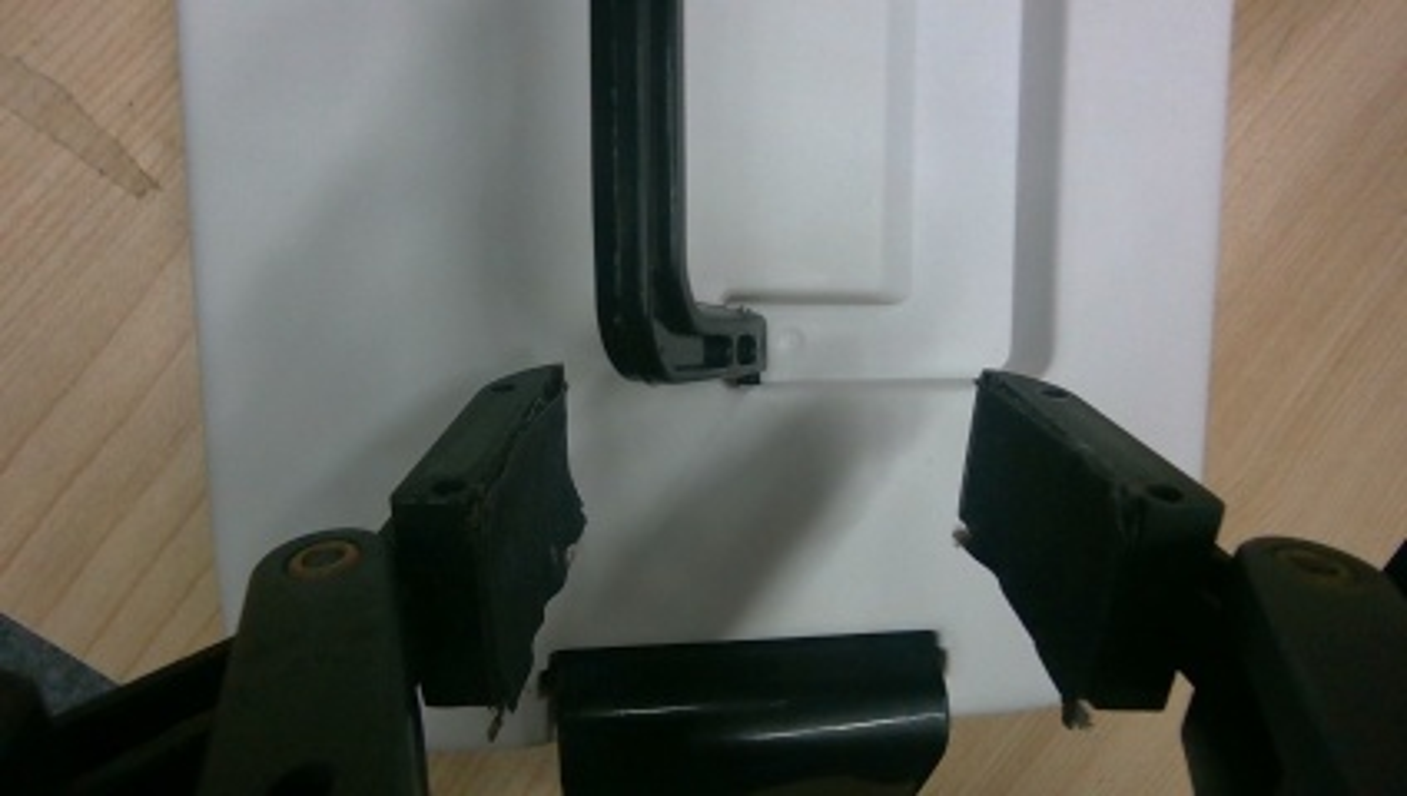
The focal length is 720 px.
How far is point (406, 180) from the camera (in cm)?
11.9
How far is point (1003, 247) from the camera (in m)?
0.13
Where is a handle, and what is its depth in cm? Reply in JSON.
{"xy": [648, 200], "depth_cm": 7.9}
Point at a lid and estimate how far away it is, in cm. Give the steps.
Pixel: (413, 213)
Opposite edges: (204, 358), (1209, 358)
Apparent size = 1209 - 204 = 1005 px
Real size ≈ 17.8 cm
Distance = focal length * real size / apparent size = 720 * 17.8 / 1005 = 12.8 cm
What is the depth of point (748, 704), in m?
0.12
